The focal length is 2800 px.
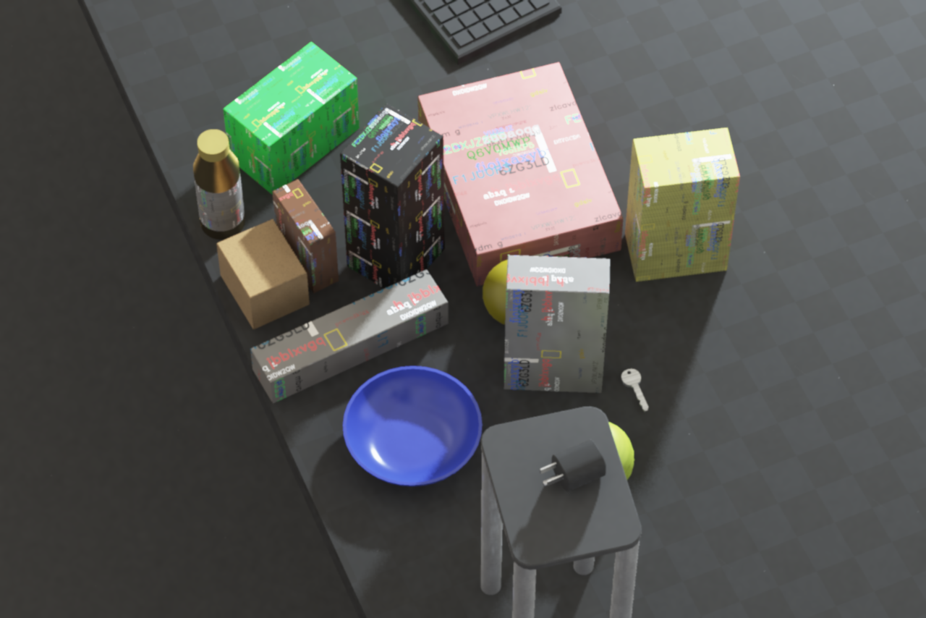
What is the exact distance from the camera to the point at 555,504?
7.682 feet

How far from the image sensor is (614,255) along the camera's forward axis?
2802mm

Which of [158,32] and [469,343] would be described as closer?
[469,343]

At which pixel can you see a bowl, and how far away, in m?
(412,425), 2.687 m

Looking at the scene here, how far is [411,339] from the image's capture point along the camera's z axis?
274.3 cm

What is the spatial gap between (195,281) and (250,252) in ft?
2.715

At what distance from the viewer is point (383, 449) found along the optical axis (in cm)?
267.3

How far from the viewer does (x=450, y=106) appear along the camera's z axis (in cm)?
283.5

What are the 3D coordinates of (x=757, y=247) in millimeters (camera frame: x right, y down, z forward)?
(294, -61, 2806)

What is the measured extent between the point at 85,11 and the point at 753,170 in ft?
2.405

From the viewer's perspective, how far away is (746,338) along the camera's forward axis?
2747mm

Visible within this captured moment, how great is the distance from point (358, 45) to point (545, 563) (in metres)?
0.822

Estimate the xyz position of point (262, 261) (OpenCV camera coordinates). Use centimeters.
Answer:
(-19.5, -4.6, 272.9)

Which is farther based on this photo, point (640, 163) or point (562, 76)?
point (562, 76)

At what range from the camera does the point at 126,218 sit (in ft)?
11.829

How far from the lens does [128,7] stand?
2979 mm

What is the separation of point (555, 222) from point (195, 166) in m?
0.356

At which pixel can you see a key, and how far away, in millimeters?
(634, 383), 2713 millimeters
